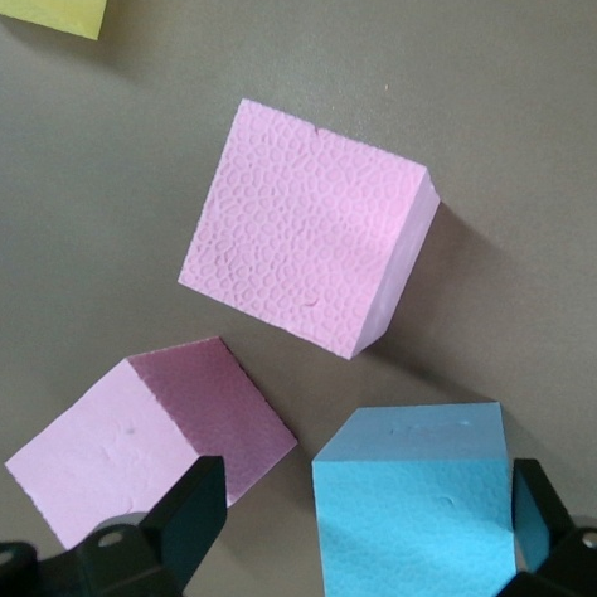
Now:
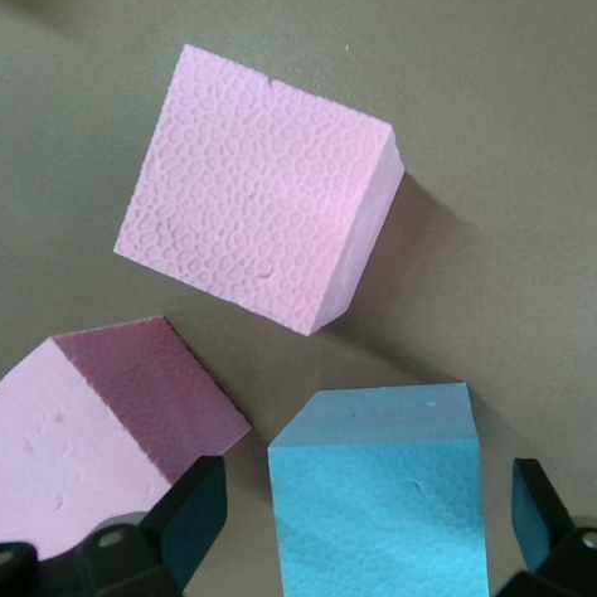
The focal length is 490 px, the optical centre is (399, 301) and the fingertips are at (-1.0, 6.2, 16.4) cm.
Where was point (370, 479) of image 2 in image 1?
[406, 493]
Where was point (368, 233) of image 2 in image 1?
[405, 262]
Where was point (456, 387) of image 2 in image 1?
[490, 407]
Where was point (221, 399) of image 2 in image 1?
[270, 416]
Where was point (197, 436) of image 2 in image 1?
[249, 450]
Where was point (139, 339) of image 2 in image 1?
[198, 358]
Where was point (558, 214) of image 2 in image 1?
[589, 241]
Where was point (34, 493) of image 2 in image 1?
[109, 497]
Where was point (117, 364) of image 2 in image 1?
[181, 382]
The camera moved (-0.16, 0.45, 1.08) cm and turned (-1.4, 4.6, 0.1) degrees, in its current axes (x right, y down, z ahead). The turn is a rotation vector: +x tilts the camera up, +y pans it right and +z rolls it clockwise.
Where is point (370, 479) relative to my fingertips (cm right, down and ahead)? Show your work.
Same point in image 1: (406, 493)
Lens distortion: small
With the camera's turn undone = (406, 493) rotated by (1.4, -4.6, -0.1) degrees = (367, 480)
Parallax in x = 367 - 370 = -3 px, too small to triangulate
Estimated depth: about 13.1 cm
Right of the camera = (x - centre x) * depth / focal length = (370 - 399) * 13.1 / 490 = -0.8 cm
Down from the camera = (y - centre y) * depth / focal length = (479 - 301) * 13.1 / 490 = 4.8 cm
Offset = (right, down, depth) - fingertips = (-0.8, 4.8, 13.1) - (-1.0, 6.2, 16.4) = (0.2, -1.4, -3.3) cm
Would closing now pinch that exact spot? maybe
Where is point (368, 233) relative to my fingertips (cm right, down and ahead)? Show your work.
Same point in image 1: (405, 262)
Lens distortion: small
With the camera's turn undone = (405, 262) rotated by (1.4, -4.6, -0.1) degrees = (365, 250)
Parallax in y = 250 - 233 = 17 px
Pixels from centre = 250 - 301 = -51 px
Depth = (focal length * move down - pixels from centre * move ahead) / parallax = (490 * 0.45 - (-51) * 1.08) / 17 = (220.5 - (-55.08)) / 17 = 275.58 / 17 = 16.2 cm
Right of the camera = (x - centre x) * depth / focal length = (368 - 399) * 16.2 / 490 = -1.0 cm
Down from the camera = (y - centre y) * depth / focal length = (233 - 301) * 16.2 / 490 = -2.2 cm
Offset = (right, down, depth) - fingertips = (-1.0, -2.2, 16.2) - (-1.0, 6.2, 16.4) = (0.0, -8.4, -0.2) cm
Would closing now pinch that exact spot? no
